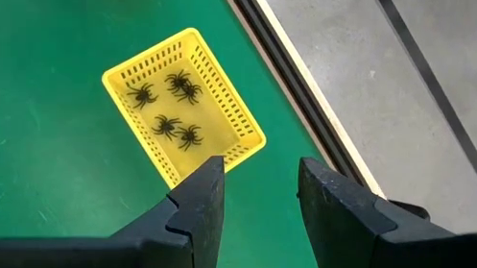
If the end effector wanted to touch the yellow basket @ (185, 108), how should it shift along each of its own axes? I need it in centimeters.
7.7 cm left; 6.2 cm down; 26.6 cm forward
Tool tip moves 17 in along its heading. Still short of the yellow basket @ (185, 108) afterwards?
no
